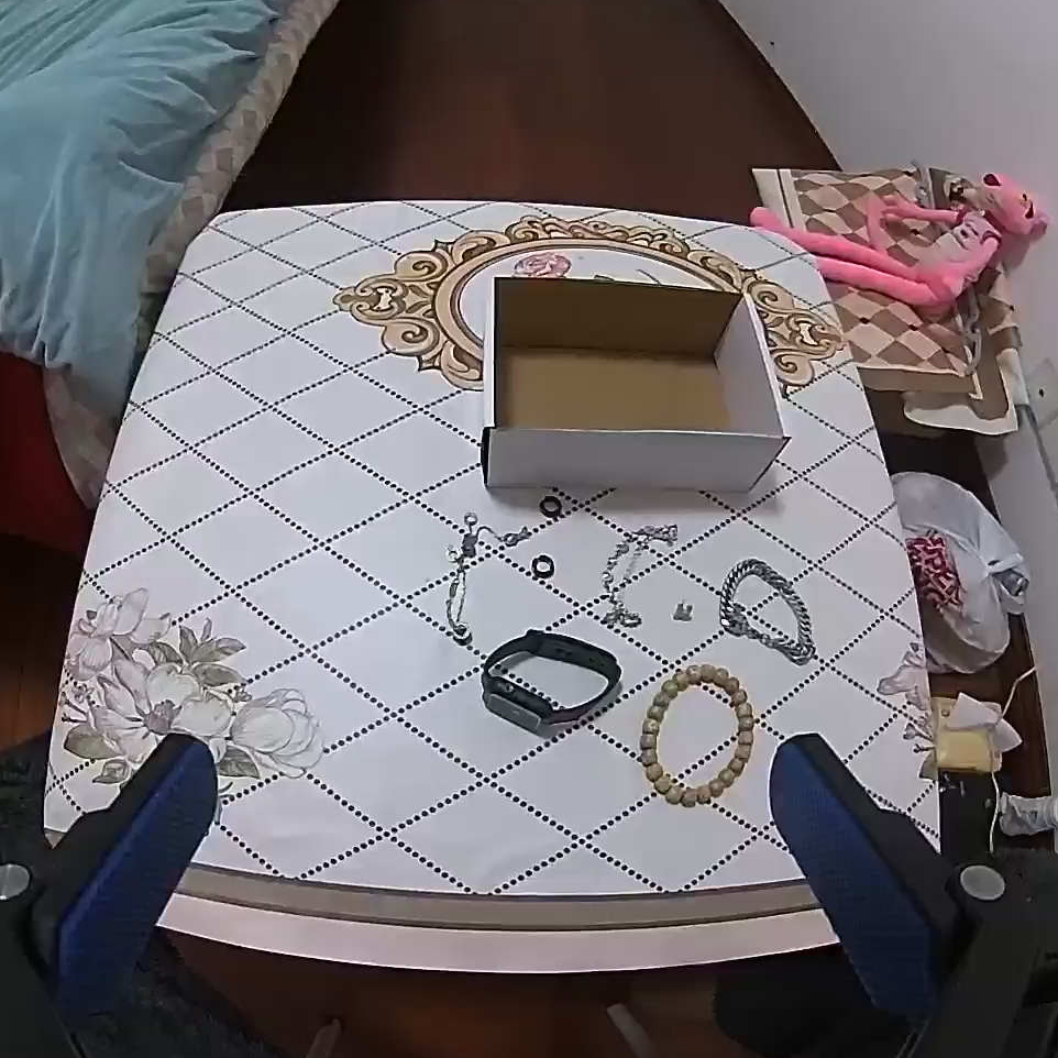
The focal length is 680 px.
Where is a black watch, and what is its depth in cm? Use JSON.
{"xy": [529, 709], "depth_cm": 36.5}
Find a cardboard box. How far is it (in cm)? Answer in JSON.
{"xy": [608, 382], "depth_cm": 46.2}
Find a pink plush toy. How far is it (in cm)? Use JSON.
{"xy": [993, 208], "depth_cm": 67.5}
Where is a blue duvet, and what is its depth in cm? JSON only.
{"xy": [108, 20], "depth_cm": 52.3}
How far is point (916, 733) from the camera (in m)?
0.363
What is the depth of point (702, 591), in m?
0.403
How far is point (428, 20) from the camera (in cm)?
156.7
